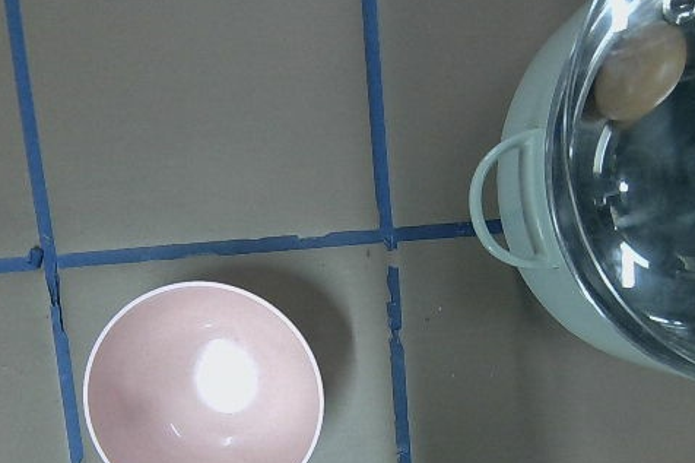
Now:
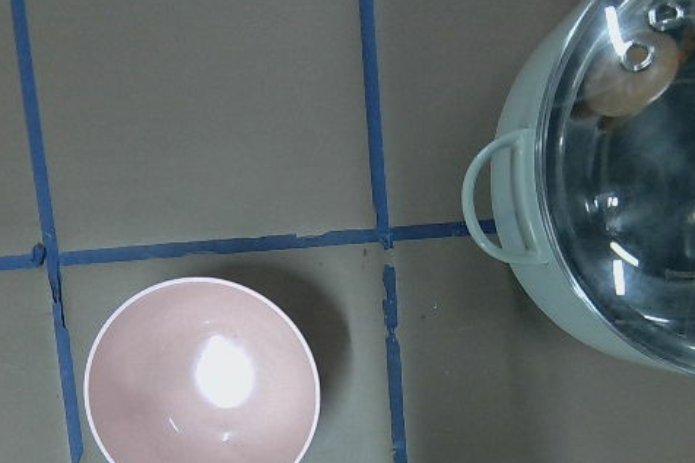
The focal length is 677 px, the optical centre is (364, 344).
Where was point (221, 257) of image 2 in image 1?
[221, 259]
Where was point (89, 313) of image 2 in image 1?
[89, 316]
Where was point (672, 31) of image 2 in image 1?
[688, 24]
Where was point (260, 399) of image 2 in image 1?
[262, 403]
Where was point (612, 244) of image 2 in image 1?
[622, 245]
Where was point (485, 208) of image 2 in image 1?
[491, 208]
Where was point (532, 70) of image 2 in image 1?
[540, 68]
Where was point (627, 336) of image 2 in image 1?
[636, 340]
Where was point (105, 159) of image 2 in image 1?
[103, 159]
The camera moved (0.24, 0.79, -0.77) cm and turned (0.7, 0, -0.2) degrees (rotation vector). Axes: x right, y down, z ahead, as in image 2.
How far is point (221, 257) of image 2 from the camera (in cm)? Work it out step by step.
Match in image 1: (221, 259)
Lens distortion: small
With the camera's turn undone = (221, 259) rotated by (-0.7, 0, 0.2) degrees = (221, 267)
Parallax in y = 267 - 257 = 10 px
Pixels from centre = 267 - 344 = -77 px
Depth = (focal length * move down - pixels from centre * move ahead) / parallax = (677 * 0.79 - (-77) * (-0.77)) / 10 = (534.83 - 59.29) / 10 = 475.54 / 10 = 47.6 cm
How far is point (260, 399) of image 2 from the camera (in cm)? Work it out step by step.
Match in image 1: (262, 403)
Lens distortion: small
With the camera's turn undone = (262, 403) rotated by (-0.7, 0, 0.2) degrees = (262, 411)
Parallax in y = 411 - 399 = 12 px
Pixels from centre = 411 - 344 = 67 px
Depth = (focal length * move down - pixels from centre * move ahead) / parallax = (677 * 0.79 - 67 * (-0.77)) / 12 = (534.83 - (-51.59)) / 12 = 586.42 / 12 = 48.9 cm
